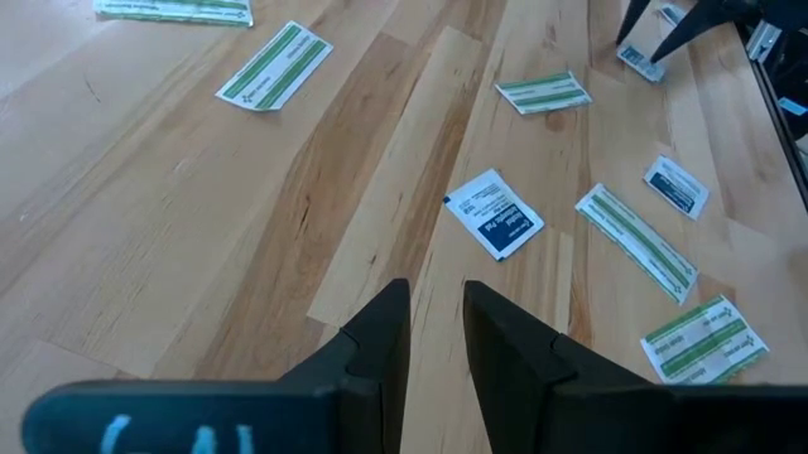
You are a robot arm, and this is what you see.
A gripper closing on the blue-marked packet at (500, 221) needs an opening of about 5.1 centimetres.
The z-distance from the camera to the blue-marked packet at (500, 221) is 25.0 centimetres.
